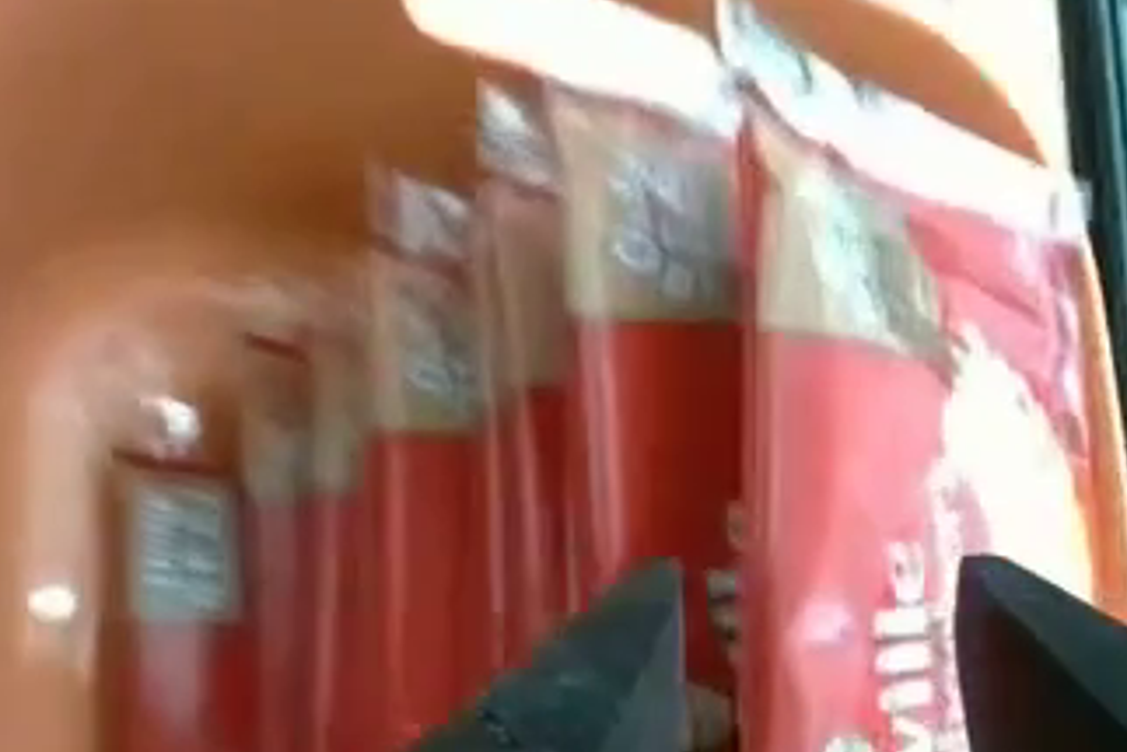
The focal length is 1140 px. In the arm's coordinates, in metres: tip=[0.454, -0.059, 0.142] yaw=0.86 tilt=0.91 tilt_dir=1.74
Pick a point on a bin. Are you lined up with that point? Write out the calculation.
Bin: pixel (19, 334)
Spot straight below the gripper: (470, 646)
Gap right in the picture ~ -0.053 m
Gap up in the picture ~ 0.054 m
Picture right, in the arm's axes = (cos(yaw), sin(yaw)) = (cos(0.86), sin(0.86)) = (0.652, 0.758)
Picture up, in the arm's axes = (-sin(yaw), cos(yaw)) = (-0.758, 0.652)
Move = gap right * picture right + gap up * picture up = -0.053 * (0.652, 0.758) + 0.054 * (-0.758, 0.652) = (-0.075, -0.005) m
Target = tip + move = (0.454, -0.059) + (-0.075, -0.005) = (0.379, -0.064) m
Distance to move = sqrt((-0.075)**2 + (-0.005)**2) = 0.075 m
Lined up (within 0.02 m)? 0.075 >= 0.02, so no
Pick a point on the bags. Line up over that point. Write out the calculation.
Bags: pixel (894, 438)
Spot straight below the gripper: (470, 646)
Gap right in the picture ~ 0.024 m
Gap up in the picture ~ 0.022 m
Picture right, in the arm's axes = (cos(yaw), sin(yaw)) = (cos(0.86), sin(0.86)) = (0.652, 0.758)
Picture up, in the arm's axes = (-sin(yaw), cos(yaw)) = (-0.758, 0.652)
Move = gap right * picture right + gap up * picture up = 0.024 * (0.652, 0.758) + 0.022 * (-0.758, 0.652) = (-0.001, 0.033) m
Target = tip + move = (0.454, -0.059) + (-0.001, 0.033) = (0.453, -0.026) m
Distance to move = sqrt((-0.001)**2 + 0.033**2) = 0.033 m
Lined up before the move (within 0.02 m)? 0.033 >= 0.02, so no
